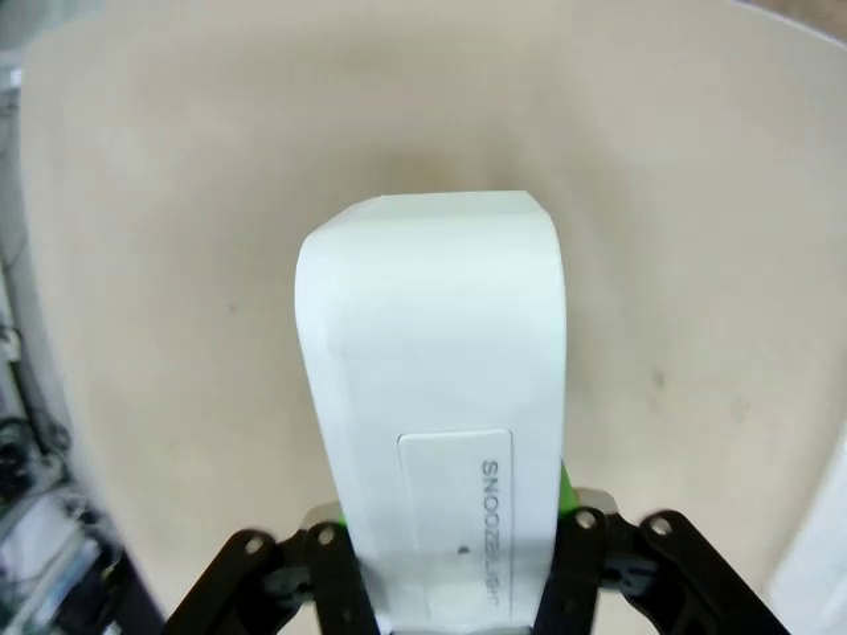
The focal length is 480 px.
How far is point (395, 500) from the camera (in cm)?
9.3
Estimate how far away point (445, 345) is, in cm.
8.0
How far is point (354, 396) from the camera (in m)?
0.084
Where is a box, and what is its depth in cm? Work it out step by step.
Position in the image: (430, 398)
Edge pixels: (318, 420), (563, 408)
Span in the image = √((563 − 318)² + (420 − 408)²) = 245 px
Physical span ≈ 4.5 cm
Distance from the camera = focal length × physical span / span in the image = 480 × 4.5 / 245 = 8.8 cm
